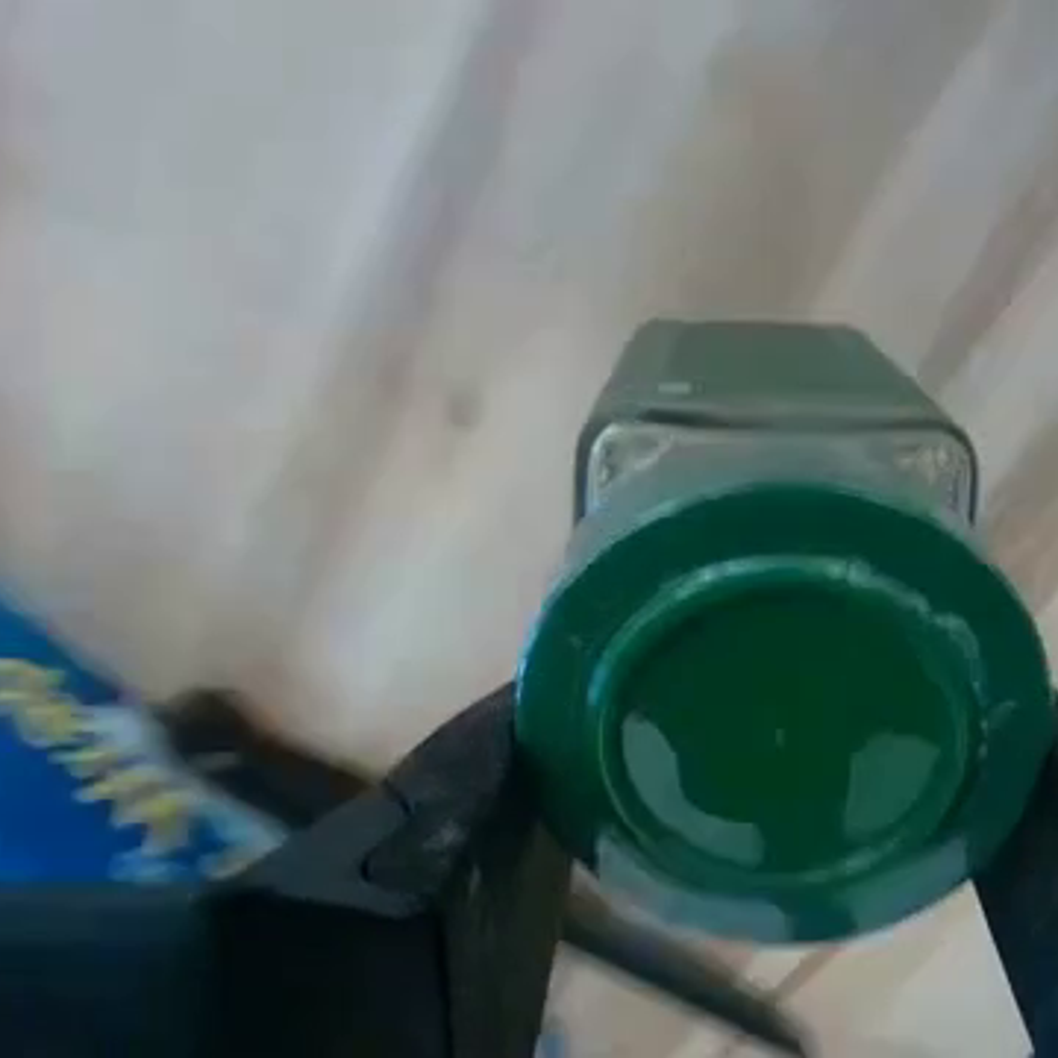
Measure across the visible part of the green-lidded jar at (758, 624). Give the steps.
Actual size ≈ 4.0 cm
Edges: (566, 574), (1049, 701)
Size in pixels = sqrt((1049 - 566)^2 + (701 - 574)^2) = 499 px
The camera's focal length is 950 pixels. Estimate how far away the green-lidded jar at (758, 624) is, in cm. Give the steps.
Depth = focal length * actual size / size in pixels = 950 * 4.0 / 499 = 7.6 cm
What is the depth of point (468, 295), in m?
0.203
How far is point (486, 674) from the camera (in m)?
0.241
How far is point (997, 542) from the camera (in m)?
0.225
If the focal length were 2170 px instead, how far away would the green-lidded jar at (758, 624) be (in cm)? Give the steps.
Depth = focal length * actual size / size in pixels = 2170 * 4.0 / 499 = 17.4 cm
